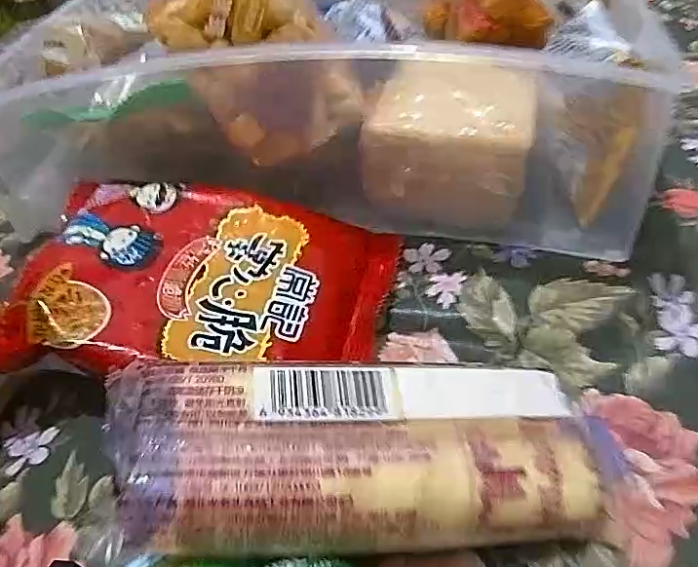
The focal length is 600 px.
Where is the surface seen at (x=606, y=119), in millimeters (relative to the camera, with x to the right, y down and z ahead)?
(72, -49, 155)

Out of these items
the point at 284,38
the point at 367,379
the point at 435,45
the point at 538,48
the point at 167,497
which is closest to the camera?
the point at 167,497

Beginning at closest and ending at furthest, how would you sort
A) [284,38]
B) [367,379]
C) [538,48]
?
1. [367,379]
2. [284,38]
3. [538,48]

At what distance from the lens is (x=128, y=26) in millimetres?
235

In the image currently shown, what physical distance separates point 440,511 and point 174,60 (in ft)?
0.478

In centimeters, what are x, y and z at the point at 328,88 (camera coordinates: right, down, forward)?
(-0.5, -5.7, 17.0)

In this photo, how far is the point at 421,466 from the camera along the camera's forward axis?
11.7cm

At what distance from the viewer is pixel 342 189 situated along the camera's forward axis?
0.201 metres

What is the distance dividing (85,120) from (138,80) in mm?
30

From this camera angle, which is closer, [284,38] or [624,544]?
[624,544]

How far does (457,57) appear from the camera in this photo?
0.153 metres

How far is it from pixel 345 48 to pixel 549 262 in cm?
9.6

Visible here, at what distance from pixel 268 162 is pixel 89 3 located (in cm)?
16.1

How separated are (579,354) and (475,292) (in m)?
0.038

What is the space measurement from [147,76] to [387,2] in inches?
6.09

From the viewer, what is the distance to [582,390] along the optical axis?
0.542ft

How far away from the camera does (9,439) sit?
0.534 feet

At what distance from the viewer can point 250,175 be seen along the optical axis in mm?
204

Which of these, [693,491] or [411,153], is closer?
[693,491]

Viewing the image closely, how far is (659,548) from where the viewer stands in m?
0.122

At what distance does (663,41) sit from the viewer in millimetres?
158

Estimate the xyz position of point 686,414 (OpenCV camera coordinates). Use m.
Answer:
(0.099, 0.032, 0.153)

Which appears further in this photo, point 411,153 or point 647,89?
point 411,153
